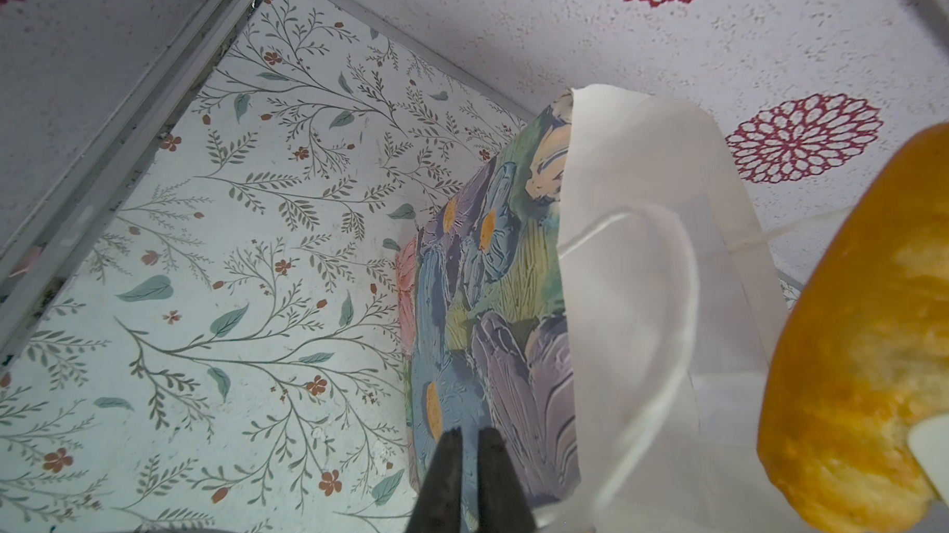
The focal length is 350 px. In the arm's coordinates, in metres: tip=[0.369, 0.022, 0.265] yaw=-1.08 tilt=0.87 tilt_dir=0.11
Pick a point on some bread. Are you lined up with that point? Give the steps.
Bread: pixel (830, 441)
Going straight down, the gripper lands at: (469, 450)
Error right in the picture ≈ 0.104 m
Error up in the picture ≈ -0.001 m
Picture right, in the arm's axes = (cos(yaw), sin(yaw)) = (cos(-1.08), sin(-1.08)) = (0.471, -0.882)
Picture up, in the arm's axes = (-sin(yaw), cos(yaw)) = (0.882, 0.471)
Move = error right × picture right + error up × picture up = 0.104 × (0.471, -0.882) + (-0.001) × (0.882, 0.471) = (0.048, -0.092) m
New position = tip + move = (0.369, 0.022) + (0.048, -0.092) = (0.417, -0.070) m
Length of the move = √(0.048² + (-0.092)²) = 0.104 m
Lined up (within 0.02 m)? 0.104 ≥ 0.02, so no
